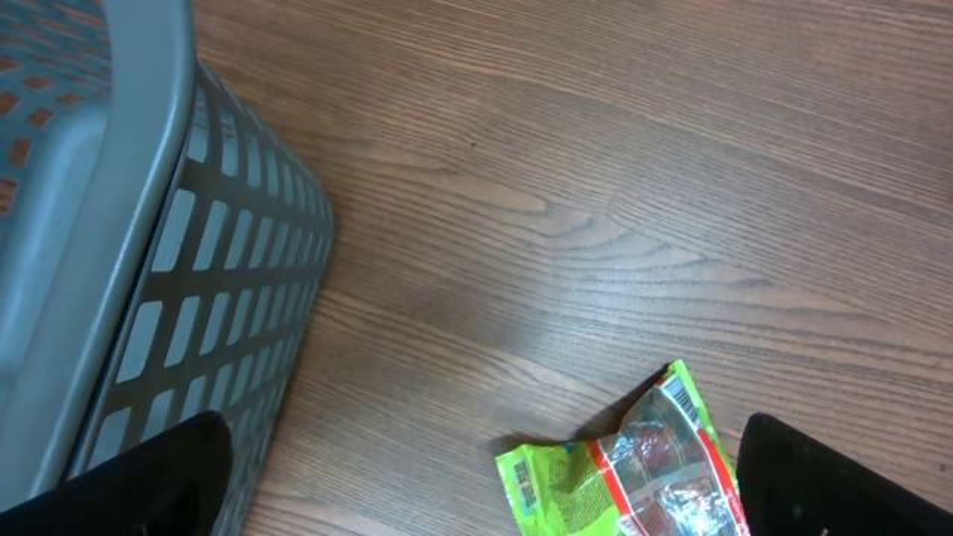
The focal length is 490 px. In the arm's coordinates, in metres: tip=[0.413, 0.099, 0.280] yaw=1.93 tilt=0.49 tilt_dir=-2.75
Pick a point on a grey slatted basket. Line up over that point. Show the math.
Grey slatted basket: at (157, 238)
Spot straight below the gripper: (483, 326)
Offset right in the image ≈ -0.075 m
Offset up in the image ≈ 0.041 m
Image right, in the arm's axes = (cos(yaw), sin(yaw)) = (cos(1.93), sin(1.93)) = (-0.352, 0.936)
Image up, in the arm's axes = (-sin(yaw), cos(yaw)) = (-0.936, -0.352)
Move = offset right × image right + offset up × image up = -0.075 × (-0.352, 0.936) + 0.041 × (-0.936, -0.352) = (-0.012, -0.085) m
Goal = tip + move = (0.413, 0.099) + (-0.012, -0.085) = (0.401, 0.014) m
Distance to move = √((-0.012)² + (-0.085)²) = 0.086 m
Lined up already (within 0.02 m)? 0.086 ≥ 0.02, so no
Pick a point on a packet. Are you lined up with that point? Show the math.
Packet: at (636, 483)
Spot straight below the gripper: (483, 326)
Offset right in the image ≈ 0.109 m
Offset up in the image ≈ -0.106 m
Image right, in the arm's axes = (cos(yaw), sin(yaw)) = (cos(1.93), sin(1.93)) = (-0.352, 0.936)
Image up, in the arm's axes = (-sin(yaw), cos(yaw)) = (-0.936, -0.352)
Move = offset right × image right + offset up × image up = 0.109 × (-0.352, 0.936) + (-0.106) × (-0.936, -0.352) = (0.061, 0.139) m
Goal = tip + move = (0.413, 0.099) + (0.061, 0.139) = (0.474, 0.238) m
Distance to move = √(0.061² + 0.139²) = 0.152 m
Lined up (within 0.02 m)? 0.152 ≥ 0.02, so no
